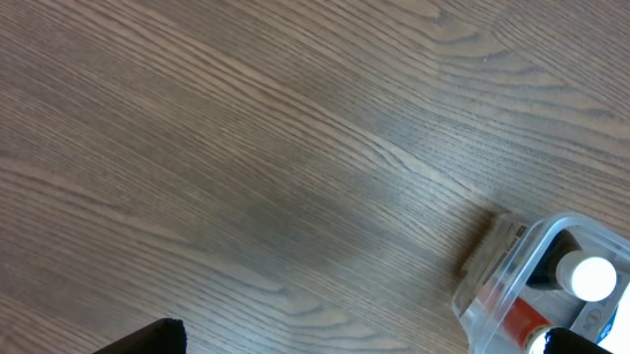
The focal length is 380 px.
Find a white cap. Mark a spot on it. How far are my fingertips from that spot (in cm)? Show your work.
Where the fingertips would meet: at (359, 341), depth ≈ 9.5 cm
White cap: at (585, 271), depth ≈ 23.6 cm
Ahead = object depth - fingertip depth = 23.6 - 9.5 = 14.1 cm
Right of the fingertips ≈ 14.2 cm
Down from the fingertips ≈ 0.6 cm
Straight-line distance = √(ahead² + right² + down²) = √(14.1² + 14.2² + 0.6²) = 20.0 cm
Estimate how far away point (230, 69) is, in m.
0.319
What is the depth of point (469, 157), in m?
0.339
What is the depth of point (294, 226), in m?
0.339
